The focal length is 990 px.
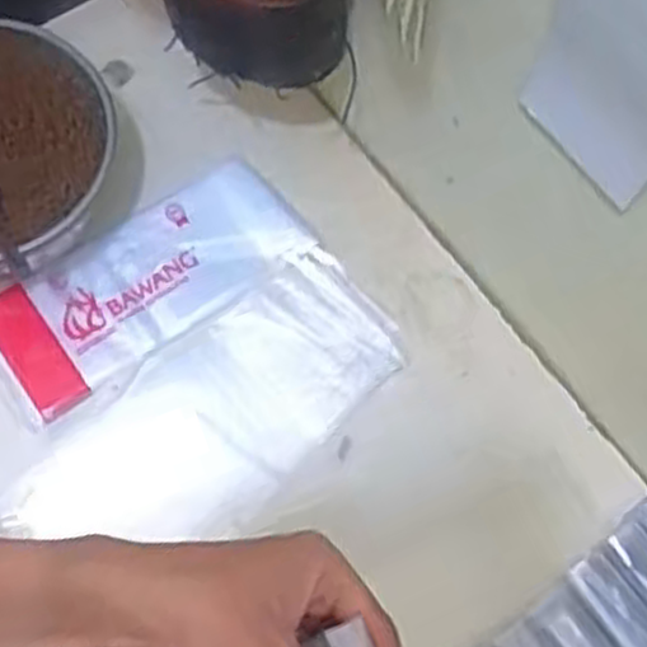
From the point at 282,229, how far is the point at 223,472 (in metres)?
0.20

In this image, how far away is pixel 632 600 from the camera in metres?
0.70

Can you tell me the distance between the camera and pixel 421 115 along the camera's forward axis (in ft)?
2.37

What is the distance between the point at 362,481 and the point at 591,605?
176 mm

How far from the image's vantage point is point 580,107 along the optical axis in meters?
0.56

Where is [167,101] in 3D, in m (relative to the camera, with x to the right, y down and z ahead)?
(-0.135, -0.192, 0.839)

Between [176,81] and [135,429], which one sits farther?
[176,81]

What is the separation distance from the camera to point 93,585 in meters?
0.38

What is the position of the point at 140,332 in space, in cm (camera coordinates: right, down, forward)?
(-13.9, 0.7, 74.3)

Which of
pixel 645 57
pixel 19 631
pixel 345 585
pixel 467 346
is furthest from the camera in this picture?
pixel 467 346

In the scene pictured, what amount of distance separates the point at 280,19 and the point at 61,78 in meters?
0.17

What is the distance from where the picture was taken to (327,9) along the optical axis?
0.68 metres

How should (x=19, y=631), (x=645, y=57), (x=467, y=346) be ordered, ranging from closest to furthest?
1. (x=19, y=631)
2. (x=645, y=57)
3. (x=467, y=346)

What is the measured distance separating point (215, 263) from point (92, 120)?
5.66 inches

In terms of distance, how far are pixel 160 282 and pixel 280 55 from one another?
19.5 cm

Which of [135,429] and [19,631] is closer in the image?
[19,631]

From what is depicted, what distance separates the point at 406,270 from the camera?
785 millimetres

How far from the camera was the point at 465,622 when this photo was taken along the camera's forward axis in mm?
683

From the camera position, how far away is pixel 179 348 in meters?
0.74

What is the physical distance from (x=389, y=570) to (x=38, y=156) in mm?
392

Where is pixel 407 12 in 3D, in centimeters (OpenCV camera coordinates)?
(4.8, -17.7, 55.5)

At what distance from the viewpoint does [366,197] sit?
800 mm

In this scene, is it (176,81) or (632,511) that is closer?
(632,511)
